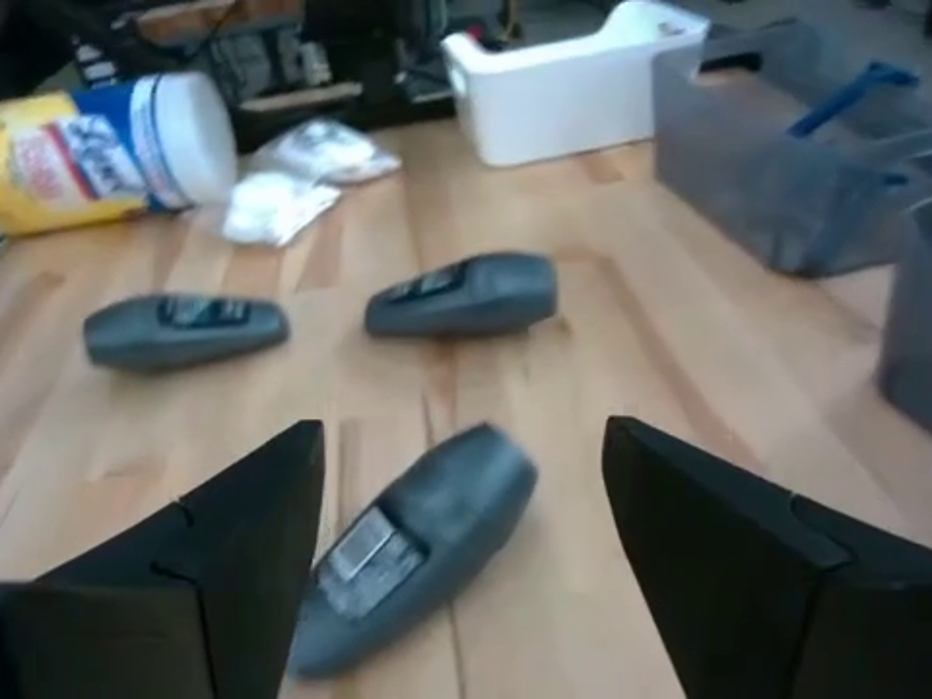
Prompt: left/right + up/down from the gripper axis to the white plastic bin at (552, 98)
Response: 9.3 cm right, 6.3 cm up

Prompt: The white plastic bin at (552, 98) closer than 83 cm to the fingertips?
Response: yes

